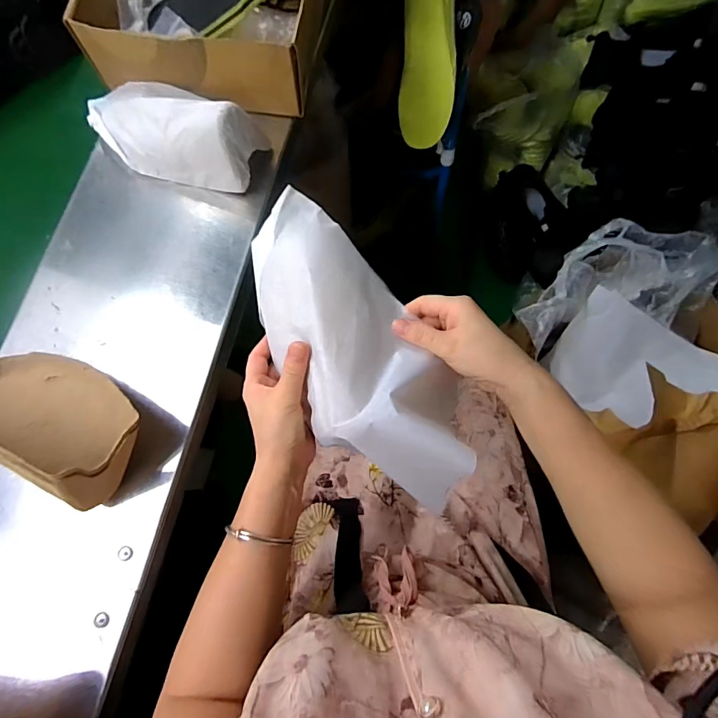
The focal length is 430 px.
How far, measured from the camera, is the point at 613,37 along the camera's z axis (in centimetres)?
123.2

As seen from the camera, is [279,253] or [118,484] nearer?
[279,253]

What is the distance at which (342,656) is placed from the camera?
0.299 meters

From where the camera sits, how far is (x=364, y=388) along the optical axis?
0.365 m

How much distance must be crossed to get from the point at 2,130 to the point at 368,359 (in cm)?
61.5

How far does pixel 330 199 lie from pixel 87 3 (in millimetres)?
415

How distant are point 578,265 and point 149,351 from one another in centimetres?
75.5

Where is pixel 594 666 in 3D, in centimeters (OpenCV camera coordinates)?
(14.3, 18.6, 26.0)

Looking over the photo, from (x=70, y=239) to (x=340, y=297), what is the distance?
37.1 cm

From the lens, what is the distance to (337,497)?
0.608 meters

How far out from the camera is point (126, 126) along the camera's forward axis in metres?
0.506

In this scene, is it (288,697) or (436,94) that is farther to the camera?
(436,94)

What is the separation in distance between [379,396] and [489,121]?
1222mm

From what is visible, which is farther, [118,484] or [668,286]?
[668,286]

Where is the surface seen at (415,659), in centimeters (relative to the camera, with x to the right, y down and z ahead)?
(3.9, 20.8, 29.7)

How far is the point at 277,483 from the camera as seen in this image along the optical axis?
1.232 feet

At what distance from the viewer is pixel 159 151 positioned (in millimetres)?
504

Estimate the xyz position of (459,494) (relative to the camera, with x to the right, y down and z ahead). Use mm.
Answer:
(143, 193, 611)

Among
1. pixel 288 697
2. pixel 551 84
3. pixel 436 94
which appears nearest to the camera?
pixel 288 697

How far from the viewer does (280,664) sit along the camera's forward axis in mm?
295

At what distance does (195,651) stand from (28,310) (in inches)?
16.23

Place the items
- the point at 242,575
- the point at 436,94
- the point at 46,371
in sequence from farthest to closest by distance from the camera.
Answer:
the point at 436,94, the point at 46,371, the point at 242,575

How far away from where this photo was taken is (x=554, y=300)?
0.792 metres
